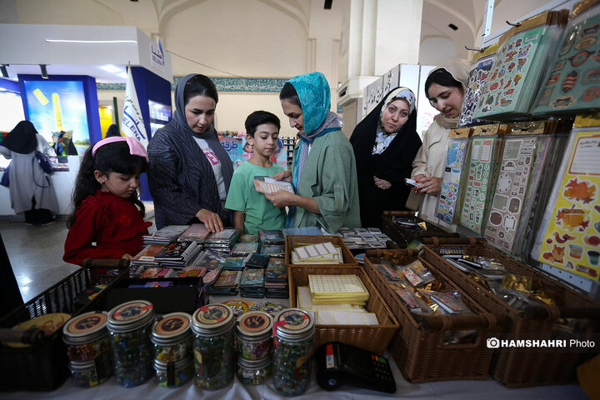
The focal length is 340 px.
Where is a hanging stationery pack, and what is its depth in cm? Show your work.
Pixel: (516, 182)
Endpoints: (497, 247), (534, 122)
Apparent size = √((534 - 497)² + (247 - 122)²) = 130 px
True size ≈ 30.8 cm
Depth = focal length · true size / apparent size = 340 · 30.8 / 130 = 80.6 cm
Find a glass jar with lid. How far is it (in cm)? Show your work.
Pixel: (292, 351)
Endpoints: (290, 395), (295, 308)
Apparent size = √((295 - 290)² + (395 - 308)²) = 87 px
True size ≈ 14.5 cm
Depth = focal length · true size / apparent size = 340 · 14.5 / 87 = 56.7 cm
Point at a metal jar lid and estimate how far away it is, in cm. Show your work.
Pixel: (131, 316)
Endpoints: (108, 323), (153, 308)
Apparent size = √((153 - 108)² + (323 - 308)²) = 47 px
True size ≈ 8.1 cm
Depth = focal length · true size / apparent size = 340 · 8.1 / 47 = 58.6 cm
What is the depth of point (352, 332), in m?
0.632
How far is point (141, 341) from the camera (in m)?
0.578
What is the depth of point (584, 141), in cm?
65.0
